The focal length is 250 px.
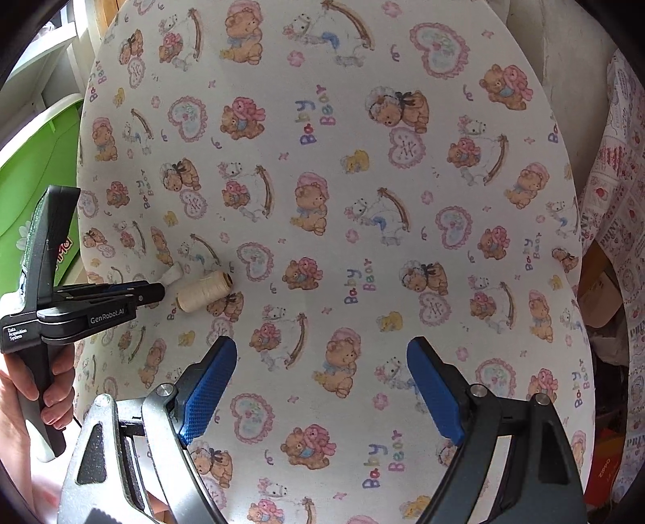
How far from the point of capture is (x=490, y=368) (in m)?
0.13

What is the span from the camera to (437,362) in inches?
3.35

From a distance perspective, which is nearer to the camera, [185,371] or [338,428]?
[185,371]

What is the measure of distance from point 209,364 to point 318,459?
9.4 centimetres

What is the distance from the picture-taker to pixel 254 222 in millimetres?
191

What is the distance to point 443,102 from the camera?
109 mm

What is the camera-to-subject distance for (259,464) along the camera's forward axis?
0.393 ft

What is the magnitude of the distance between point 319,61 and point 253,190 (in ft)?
0.34

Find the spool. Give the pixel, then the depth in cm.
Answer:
[203,290], 20.0 cm

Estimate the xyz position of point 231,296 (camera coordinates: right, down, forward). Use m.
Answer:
(-0.080, 0.022, 0.207)

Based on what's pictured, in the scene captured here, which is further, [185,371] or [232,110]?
[232,110]

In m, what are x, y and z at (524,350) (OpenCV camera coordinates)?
(0.150, 0.058, 0.131)

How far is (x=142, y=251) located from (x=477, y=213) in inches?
13.16

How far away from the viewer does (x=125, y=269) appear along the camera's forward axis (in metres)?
0.25

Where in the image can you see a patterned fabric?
(621, 201)

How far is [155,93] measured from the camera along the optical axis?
0.12 m

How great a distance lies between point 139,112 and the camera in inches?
5.03

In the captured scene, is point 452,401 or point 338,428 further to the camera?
point 338,428

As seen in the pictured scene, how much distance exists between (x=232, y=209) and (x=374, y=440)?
194mm
